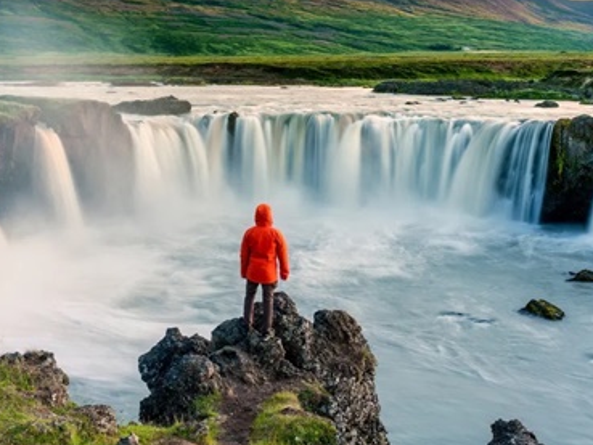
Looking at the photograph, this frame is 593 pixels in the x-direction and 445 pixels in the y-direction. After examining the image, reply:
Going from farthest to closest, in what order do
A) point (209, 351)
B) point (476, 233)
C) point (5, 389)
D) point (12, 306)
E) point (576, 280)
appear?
point (476, 233) > point (576, 280) > point (12, 306) > point (209, 351) > point (5, 389)

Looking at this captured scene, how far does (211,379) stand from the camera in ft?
41.9

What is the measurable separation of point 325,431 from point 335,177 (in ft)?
114

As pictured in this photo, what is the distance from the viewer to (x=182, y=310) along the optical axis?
87.7ft

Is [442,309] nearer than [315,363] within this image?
No

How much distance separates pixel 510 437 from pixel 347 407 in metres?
3.30

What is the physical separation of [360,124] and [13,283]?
24.3m

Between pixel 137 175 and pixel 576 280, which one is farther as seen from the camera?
pixel 137 175

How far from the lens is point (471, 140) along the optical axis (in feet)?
142

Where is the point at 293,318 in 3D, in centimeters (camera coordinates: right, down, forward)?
(-6, 176, 1465)

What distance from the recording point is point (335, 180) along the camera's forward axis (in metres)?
45.6

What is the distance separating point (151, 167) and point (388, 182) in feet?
43.3

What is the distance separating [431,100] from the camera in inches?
2583

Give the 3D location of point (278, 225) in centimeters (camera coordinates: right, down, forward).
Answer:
(-91, 16, 4085)

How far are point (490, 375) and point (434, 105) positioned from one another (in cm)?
4094

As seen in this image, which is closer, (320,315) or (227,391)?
(227,391)

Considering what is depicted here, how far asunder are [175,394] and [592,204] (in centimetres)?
3027

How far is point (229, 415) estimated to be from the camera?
12175 mm

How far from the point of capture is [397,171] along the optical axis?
4519 cm

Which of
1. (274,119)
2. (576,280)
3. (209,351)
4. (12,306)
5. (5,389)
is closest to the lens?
(5,389)

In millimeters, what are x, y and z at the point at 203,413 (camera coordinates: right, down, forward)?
(-1405, 2879, 12092)

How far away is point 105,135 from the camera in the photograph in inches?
1582

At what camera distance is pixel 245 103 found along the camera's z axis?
61.0 metres
